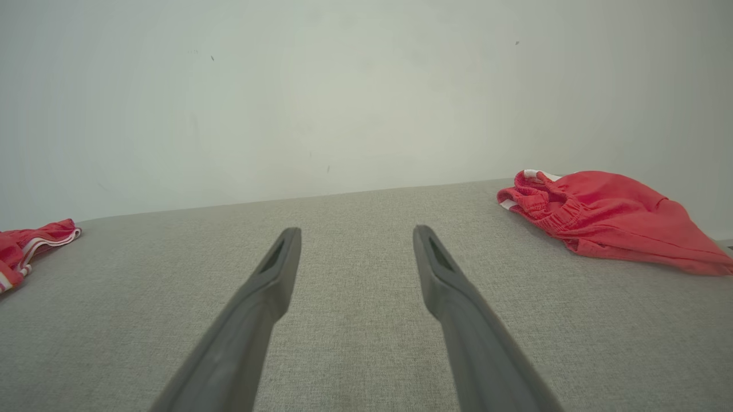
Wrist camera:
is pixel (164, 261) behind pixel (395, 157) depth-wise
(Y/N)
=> N
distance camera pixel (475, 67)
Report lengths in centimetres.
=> 51.8cm
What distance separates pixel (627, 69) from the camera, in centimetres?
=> 49.7cm
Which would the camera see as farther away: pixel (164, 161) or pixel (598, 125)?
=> Pixel (164, 161)
